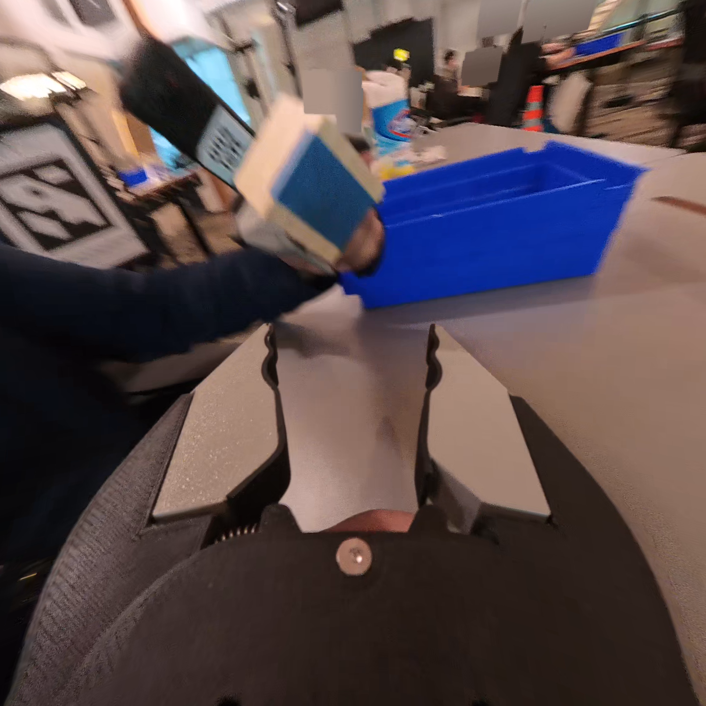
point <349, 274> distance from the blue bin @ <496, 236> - 159 millimeters
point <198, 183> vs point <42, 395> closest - Point <42, 395>
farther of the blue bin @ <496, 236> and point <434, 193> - Point <434, 193>
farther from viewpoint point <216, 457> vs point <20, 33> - Point <20, 33>
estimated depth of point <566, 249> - 308 millimeters
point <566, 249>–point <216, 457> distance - 372 millimeters
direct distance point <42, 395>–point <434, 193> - 546 millimeters
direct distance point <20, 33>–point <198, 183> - 3226 millimeters
